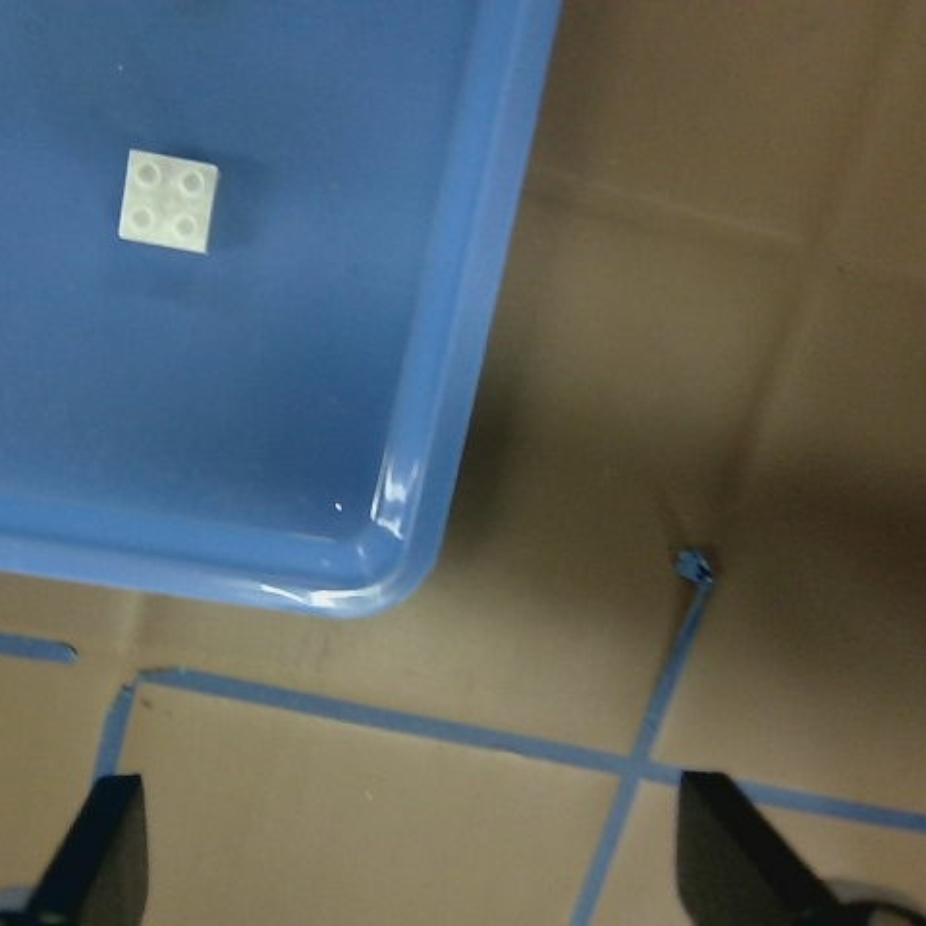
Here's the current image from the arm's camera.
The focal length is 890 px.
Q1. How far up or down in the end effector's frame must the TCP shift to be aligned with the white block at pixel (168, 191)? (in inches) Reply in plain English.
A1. The up/down offset of the white block at pixel (168, 191) from the tool axis, in the gripper's own frame, is 5.8 in up.

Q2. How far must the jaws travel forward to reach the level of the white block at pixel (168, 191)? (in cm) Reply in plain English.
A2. For the fingertips to be even with the white block at pixel (168, 191), the arm must advance 21.5 cm.

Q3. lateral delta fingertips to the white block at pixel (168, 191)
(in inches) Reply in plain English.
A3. Seen from the wrist camera, the white block at pixel (168, 191) is offset from the fingertips by 3.3 in to the left.

